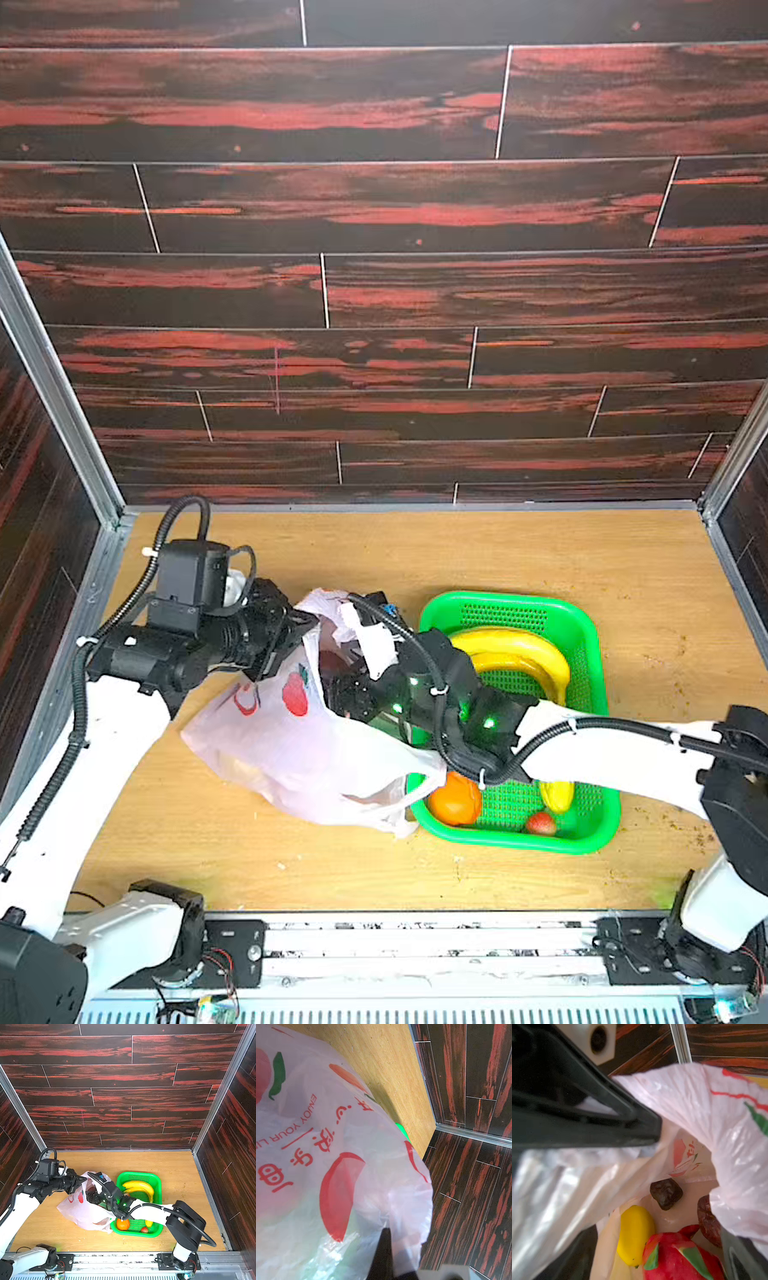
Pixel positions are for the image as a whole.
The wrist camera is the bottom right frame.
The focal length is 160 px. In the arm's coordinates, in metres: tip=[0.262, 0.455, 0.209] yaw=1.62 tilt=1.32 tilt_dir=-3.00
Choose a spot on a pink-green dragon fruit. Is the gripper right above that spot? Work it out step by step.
Pink-green dragon fruit: at (673, 1256)
Where the gripper would land: (706, 1279)
Error right in the image ~ -0.022 m
Error up in the image ~ 0.010 m
Image right, in the arm's axes = (cos(yaw), sin(yaw)) = (cos(1.62), sin(1.62)) = (-0.049, 0.999)
Image up, in the arm's axes = (-sin(yaw), cos(yaw)) = (-0.999, -0.049)
Move = error right * image right + error up * image up = -0.022 * (-0.049, 0.999) + 0.010 * (-0.999, -0.049) = (-0.009, -0.022) m
New position = tip + move = (0.262, 0.455) + (-0.009, -0.022) = (0.253, 0.433) m
Length of the move = sqrt((-0.009)**2 + (-0.022)**2) = 0.024 m
Lined up (within 0.02 m)? 0.024 >= 0.02, so no
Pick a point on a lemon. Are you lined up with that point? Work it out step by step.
Lemon: at (635, 1235)
Where the gripper would land: (706, 1279)
Error right in the image ~ -0.092 m
Error up in the image ~ 0.051 m
Image right, in the arm's axes = (cos(yaw), sin(yaw)) = (cos(1.62), sin(1.62)) = (-0.049, 0.999)
Image up, in the arm's axes = (-sin(yaw), cos(yaw)) = (-0.999, -0.049)
Move = error right * image right + error up * image up = -0.092 * (-0.049, 0.999) + 0.051 * (-0.999, -0.049) = (-0.046, -0.094) m
New position = tip + move = (0.262, 0.455) + (-0.046, -0.094) = (0.216, 0.361) m
Length of the move = sqrt((-0.046)**2 + (-0.094)**2) = 0.105 m
Lined up (within 0.02 m)? 0.105 >= 0.02, so no
